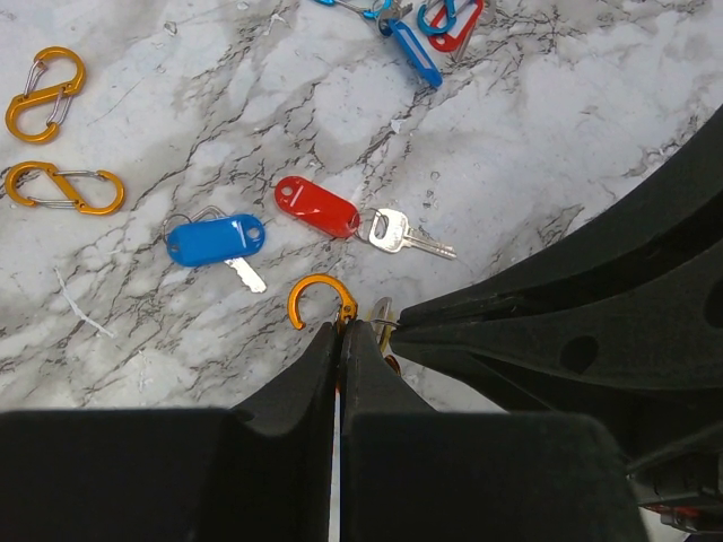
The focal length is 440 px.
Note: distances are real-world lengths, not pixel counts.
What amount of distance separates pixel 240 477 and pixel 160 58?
258mm

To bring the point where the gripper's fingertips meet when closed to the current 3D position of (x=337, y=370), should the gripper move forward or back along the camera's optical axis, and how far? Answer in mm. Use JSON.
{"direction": "back", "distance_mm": 44}

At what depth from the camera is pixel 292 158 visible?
243 mm

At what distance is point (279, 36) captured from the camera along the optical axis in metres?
0.250

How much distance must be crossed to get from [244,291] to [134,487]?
0.674 ft

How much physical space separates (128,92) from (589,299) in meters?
0.239

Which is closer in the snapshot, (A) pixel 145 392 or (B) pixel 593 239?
(B) pixel 593 239

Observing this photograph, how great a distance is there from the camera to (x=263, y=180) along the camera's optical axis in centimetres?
23.9

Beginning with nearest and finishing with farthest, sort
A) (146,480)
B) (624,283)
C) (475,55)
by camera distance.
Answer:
(146,480) < (624,283) < (475,55)

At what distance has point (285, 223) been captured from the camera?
9.40 inches

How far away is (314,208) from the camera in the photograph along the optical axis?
9.37 inches

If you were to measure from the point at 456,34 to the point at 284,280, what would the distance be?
18.6cm

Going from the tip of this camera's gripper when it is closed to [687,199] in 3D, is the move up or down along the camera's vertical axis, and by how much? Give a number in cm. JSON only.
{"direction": "up", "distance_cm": 3.2}

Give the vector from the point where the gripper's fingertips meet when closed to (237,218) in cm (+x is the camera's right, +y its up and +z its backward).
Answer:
(-5.9, 4.9, -8.0)

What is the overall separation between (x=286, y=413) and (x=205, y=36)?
23.9 centimetres

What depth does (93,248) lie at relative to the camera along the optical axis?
0.216 meters

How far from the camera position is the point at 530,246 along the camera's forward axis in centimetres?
27.1

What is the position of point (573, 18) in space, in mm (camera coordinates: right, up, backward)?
(142, 176, -298)

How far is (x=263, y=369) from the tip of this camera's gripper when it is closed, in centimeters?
9.5

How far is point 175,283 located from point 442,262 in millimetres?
144

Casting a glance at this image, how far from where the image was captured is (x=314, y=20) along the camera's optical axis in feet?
0.839

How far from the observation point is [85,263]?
214 mm

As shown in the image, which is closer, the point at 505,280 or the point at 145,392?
the point at 505,280

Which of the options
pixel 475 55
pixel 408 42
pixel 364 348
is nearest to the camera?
pixel 364 348

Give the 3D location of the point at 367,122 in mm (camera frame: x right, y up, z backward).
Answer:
(1, 89, -256)

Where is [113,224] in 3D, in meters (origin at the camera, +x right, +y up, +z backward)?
(-0.126, 0.026, -0.219)

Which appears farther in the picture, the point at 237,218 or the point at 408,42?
the point at 408,42
